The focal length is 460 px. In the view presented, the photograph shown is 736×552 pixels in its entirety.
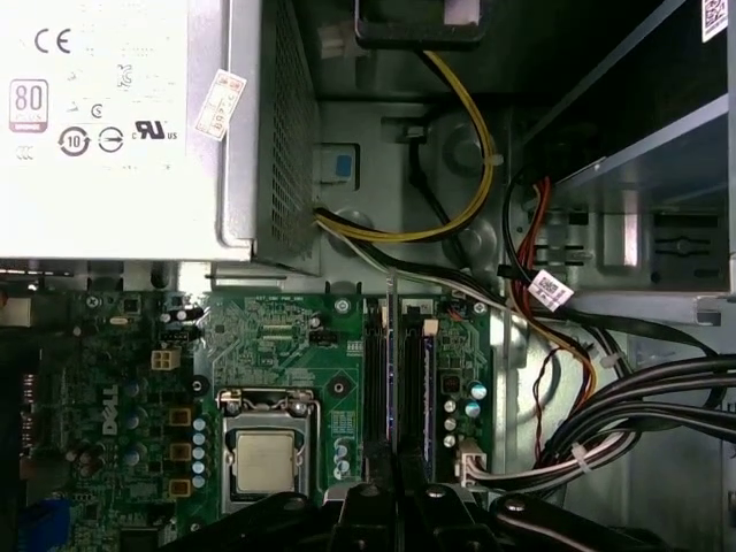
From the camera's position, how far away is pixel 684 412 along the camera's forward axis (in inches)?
6.30

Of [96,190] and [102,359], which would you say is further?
[102,359]

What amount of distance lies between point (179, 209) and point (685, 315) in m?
0.12

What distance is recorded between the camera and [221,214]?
10.1 cm

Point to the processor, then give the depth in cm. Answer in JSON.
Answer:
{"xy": [266, 462], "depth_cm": 23.4}

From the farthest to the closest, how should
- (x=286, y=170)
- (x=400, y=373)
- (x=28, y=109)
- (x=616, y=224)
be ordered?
1. (x=616, y=224)
2. (x=400, y=373)
3. (x=286, y=170)
4. (x=28, y=109)

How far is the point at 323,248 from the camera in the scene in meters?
0.25

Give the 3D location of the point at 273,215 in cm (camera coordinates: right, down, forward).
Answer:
(-2.4, -1.7, 12.0)

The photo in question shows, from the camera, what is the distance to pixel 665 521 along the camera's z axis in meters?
0.26

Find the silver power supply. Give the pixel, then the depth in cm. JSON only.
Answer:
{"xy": [115, 114], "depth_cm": 10.1}

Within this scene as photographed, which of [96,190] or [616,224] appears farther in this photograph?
[616,224]

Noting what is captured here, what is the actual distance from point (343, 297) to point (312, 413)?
0.06 metres

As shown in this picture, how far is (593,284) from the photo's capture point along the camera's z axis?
249 mm

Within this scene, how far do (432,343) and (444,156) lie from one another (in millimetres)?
105

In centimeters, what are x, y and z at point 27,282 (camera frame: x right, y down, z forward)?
(-16.3, 0.1, 21.7)

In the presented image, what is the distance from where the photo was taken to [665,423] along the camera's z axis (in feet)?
0.55

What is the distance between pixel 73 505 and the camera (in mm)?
237

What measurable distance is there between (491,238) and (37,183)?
207mm

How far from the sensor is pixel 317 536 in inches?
3.86
